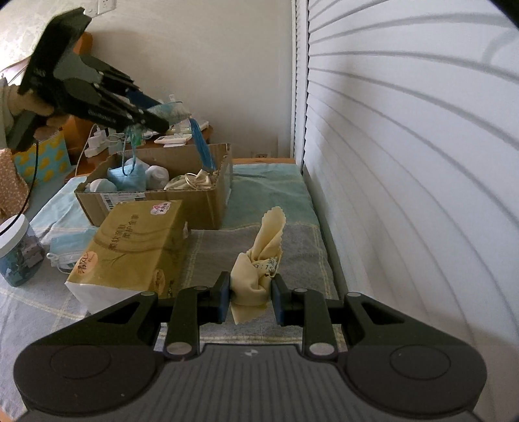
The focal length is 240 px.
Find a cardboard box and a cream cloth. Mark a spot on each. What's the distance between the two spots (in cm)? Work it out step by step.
Cardboard box: pixel (136, 252), depth ~ 20.1 cm
Cream cloth: pixel (255, 267), depth ~ 13.9 cm
Gap across the image ~ 10.6 cm
Depth gap = 20.1 - 13.9 = 6.2 cm
Distance = sqrt(gap across the image**2 + depth gap**2) = sqrt(10.6**2 + 6.2**2) = 12.3 cm
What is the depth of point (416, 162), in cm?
11.9
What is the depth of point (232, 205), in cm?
35.3
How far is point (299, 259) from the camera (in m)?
0.261
